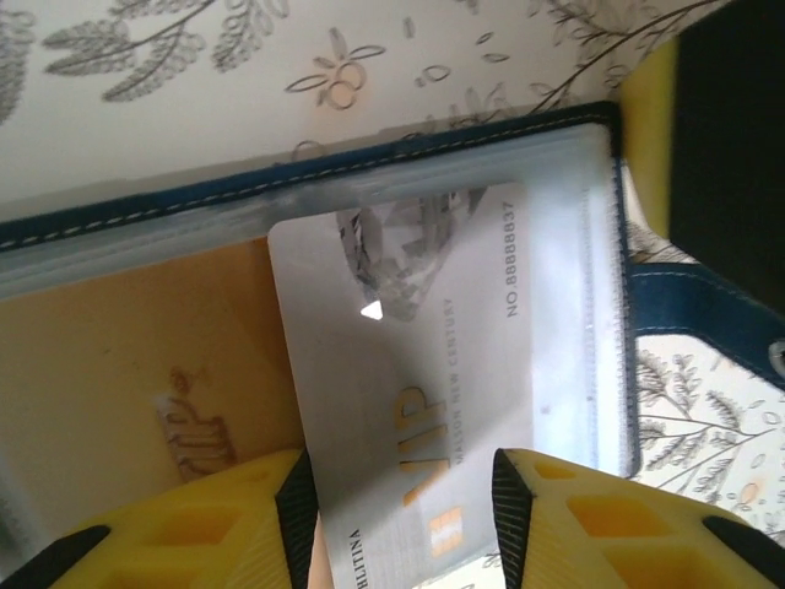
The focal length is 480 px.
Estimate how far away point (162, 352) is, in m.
0.08
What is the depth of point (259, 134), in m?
0.09
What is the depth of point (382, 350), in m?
0.09
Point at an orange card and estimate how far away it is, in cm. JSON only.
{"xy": [124, 368], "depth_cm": 7.8}
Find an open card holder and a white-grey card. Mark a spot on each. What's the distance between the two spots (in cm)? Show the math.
Open card holder: at (368, 172), depth ≈ 9.1 cm
White-grey card: at (417, 307), depth ≈ 9.3 cm
Offset in the image plane ≈ 2.8 cm
Depth offset = 9.3 - 9.1 = 0.2 cm
Distance = √(offset in the image plane² + depth offset²) = √(2.8² + 0.2²) = 2.8 cm
